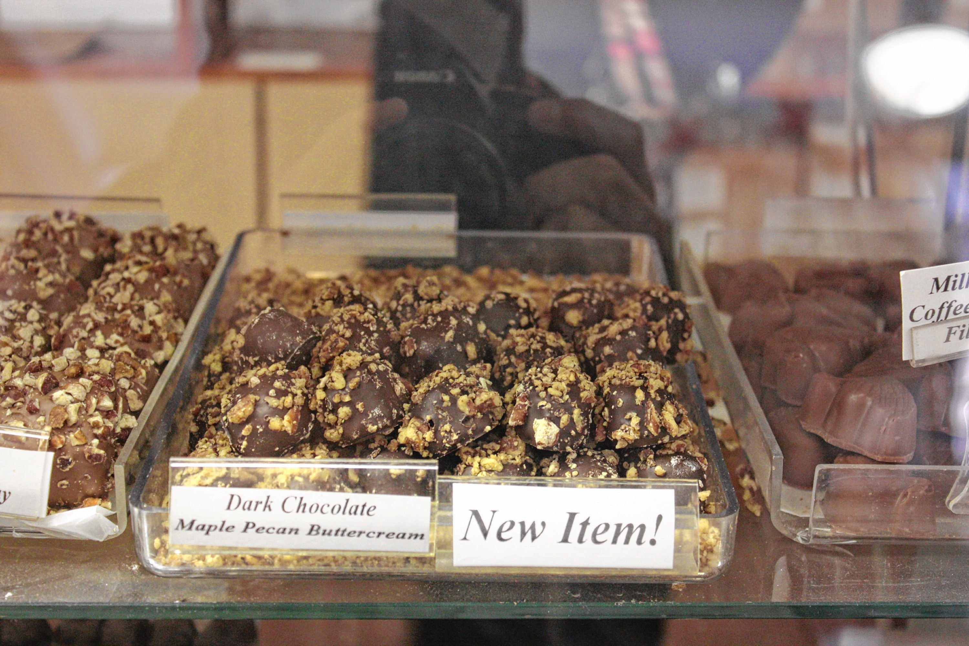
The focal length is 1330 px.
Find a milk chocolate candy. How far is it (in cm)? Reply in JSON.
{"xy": [880, 505], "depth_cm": 44.5}
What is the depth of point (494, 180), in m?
0.639
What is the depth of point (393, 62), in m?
0.621
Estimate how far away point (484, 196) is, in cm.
64.2
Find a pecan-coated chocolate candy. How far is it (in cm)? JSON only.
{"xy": [123, 329], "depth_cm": 50.4}
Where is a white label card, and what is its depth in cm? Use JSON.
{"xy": [298, 519], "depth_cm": 42.1}
